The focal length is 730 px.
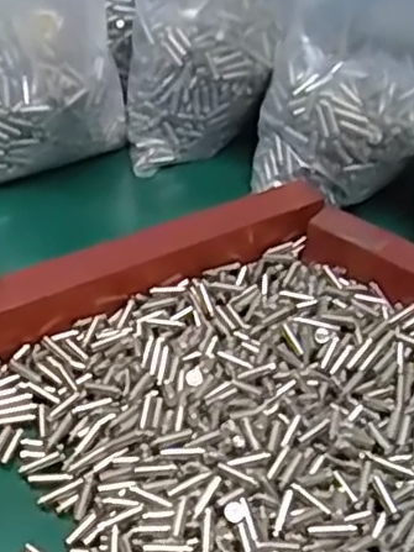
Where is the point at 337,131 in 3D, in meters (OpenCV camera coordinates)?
(0.085, -0.094, 0.481)

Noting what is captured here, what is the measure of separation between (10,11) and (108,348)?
0.926ft

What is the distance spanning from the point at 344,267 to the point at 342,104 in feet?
0.35

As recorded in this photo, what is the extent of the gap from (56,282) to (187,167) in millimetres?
204

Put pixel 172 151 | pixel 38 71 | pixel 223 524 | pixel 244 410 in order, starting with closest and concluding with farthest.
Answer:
pixel 223 524 → pixel 244 410 → pixel 38 71 → pixel 172 151

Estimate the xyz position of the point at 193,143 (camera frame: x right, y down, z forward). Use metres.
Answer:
(-0.010, -0.100, 0.559)

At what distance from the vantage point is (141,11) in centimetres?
53.8

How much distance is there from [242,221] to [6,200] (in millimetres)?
187

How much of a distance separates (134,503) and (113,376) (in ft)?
0.26

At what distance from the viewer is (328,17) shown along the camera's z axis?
0.48 metres

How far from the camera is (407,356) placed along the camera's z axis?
412mm

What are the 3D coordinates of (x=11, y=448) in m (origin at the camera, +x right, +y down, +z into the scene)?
(-0.096, 0.085, 0.353)

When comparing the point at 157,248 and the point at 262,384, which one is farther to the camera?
the point at 157,248

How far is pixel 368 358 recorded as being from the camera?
399 mm

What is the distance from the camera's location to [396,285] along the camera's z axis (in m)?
0.44

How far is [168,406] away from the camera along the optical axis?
1.185 ft

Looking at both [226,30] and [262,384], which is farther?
[226,30]

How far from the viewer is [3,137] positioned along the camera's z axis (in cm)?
49.8

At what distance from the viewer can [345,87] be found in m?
0.49

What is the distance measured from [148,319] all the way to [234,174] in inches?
7.83

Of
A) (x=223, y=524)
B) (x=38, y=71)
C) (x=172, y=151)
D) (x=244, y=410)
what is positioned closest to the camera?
(x=223, y=524)

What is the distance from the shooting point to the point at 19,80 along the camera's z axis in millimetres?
483

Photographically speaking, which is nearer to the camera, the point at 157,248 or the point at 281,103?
the point at 157,248
